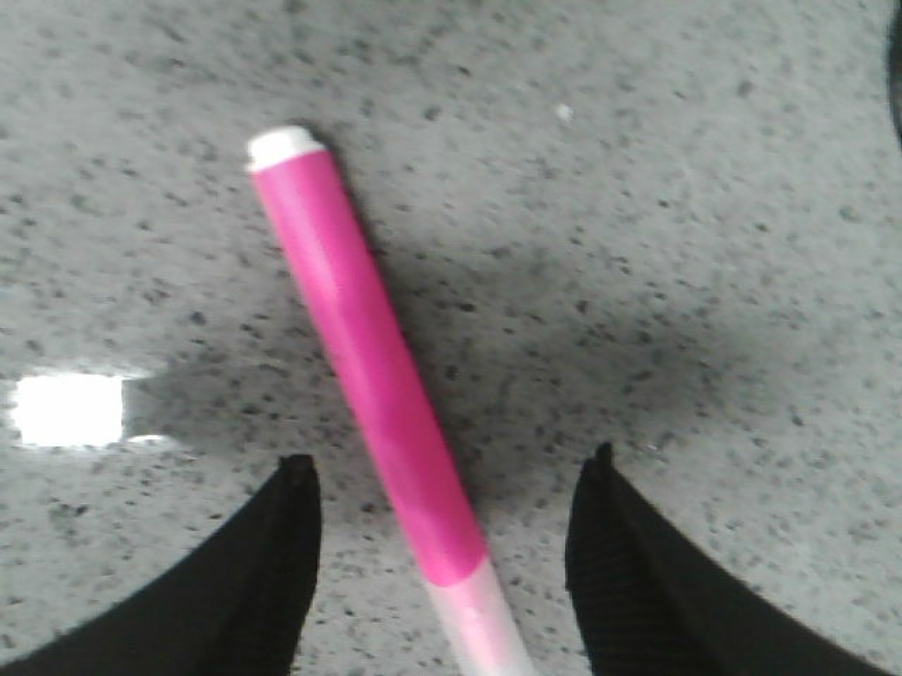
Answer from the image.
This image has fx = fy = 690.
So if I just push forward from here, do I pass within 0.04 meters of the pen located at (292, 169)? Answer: nope
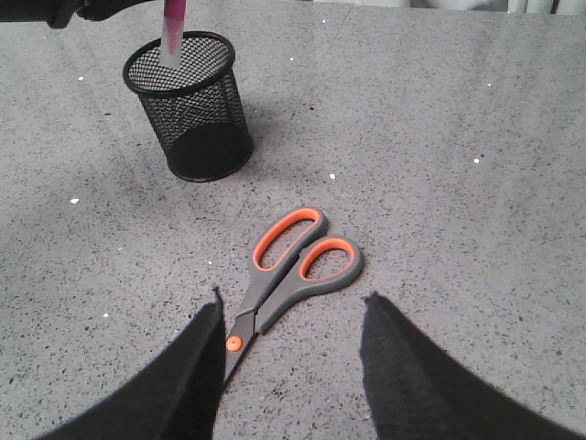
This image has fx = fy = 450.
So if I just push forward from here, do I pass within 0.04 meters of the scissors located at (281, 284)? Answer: nope
